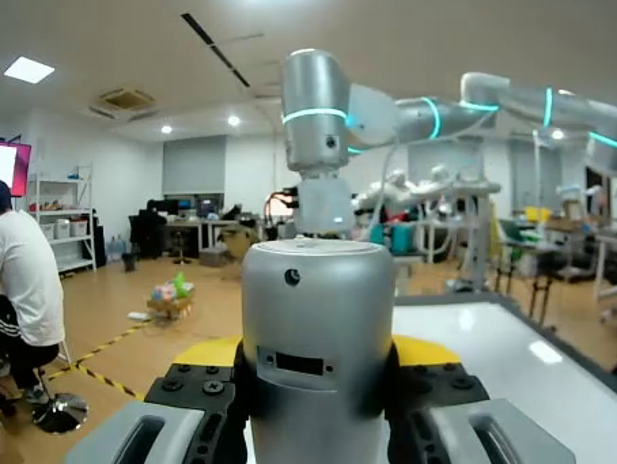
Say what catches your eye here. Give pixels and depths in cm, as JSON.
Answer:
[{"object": "probe", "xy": [320, 369], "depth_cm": 7.5}]

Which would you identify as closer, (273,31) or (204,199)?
(273,31)

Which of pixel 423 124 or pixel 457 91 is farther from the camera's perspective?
pixel 457 91

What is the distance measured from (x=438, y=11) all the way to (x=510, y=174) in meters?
3.27

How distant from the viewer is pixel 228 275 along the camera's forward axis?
13.581 ft

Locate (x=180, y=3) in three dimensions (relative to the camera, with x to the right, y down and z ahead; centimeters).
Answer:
(-103.4, -173.9, 153.9)

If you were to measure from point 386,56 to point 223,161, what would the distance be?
3.71 meters

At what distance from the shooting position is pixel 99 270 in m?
3.78

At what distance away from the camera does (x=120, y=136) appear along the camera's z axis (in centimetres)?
441.7

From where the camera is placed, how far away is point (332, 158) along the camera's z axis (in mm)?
387

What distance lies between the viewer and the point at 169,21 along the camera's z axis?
1741mm

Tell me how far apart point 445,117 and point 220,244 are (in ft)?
15.72

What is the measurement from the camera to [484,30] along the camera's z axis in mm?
1767

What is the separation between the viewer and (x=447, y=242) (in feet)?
13.46

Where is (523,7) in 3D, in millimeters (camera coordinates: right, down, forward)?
(1701, -1762, 1251)

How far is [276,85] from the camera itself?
3435 mm

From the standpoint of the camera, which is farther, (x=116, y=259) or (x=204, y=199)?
(x=204, y=199)

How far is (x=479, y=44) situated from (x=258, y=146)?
4.11 m
